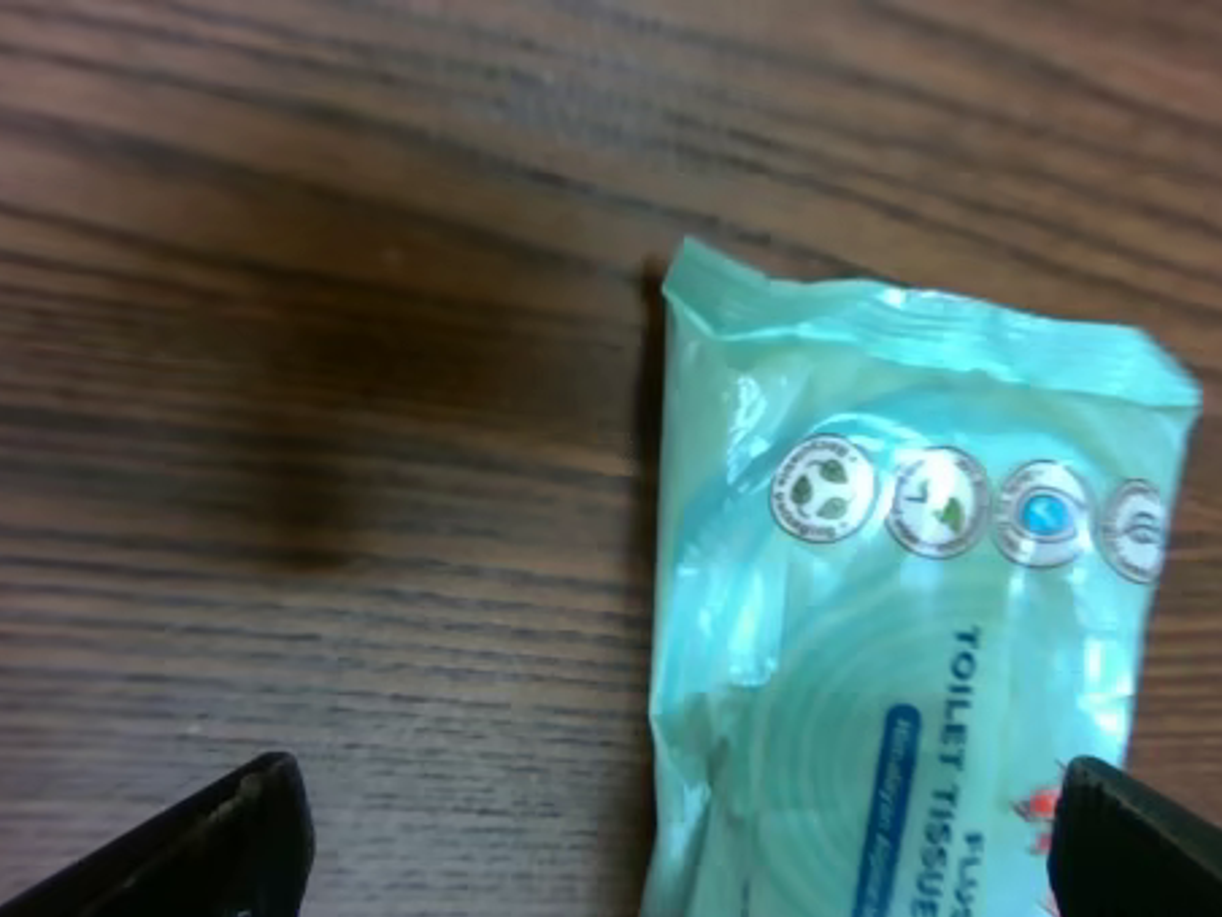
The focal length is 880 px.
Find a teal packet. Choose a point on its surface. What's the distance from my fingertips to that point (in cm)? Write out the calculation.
Where the fingertips would meet: pixel (674, 806), depth: about 9.5 cm
Teal packet: pixel (928, 436), depth: about 11.5 cm
Forward = object depth - fingertip depth = 11.5 - 9.5 = 2.0 cm
Right of the fingertips: about 3.3 cm
Down from the fingertips: about -4.1 cm
Straight-line distance = sqrt(forward^2 + right^2 + down^2) = sqrt(2.0^2 + 3.3^2 + (-4.1)^2) = 5.6 cm
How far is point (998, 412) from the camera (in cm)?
12.0
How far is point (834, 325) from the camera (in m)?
0.117
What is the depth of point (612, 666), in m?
0.136
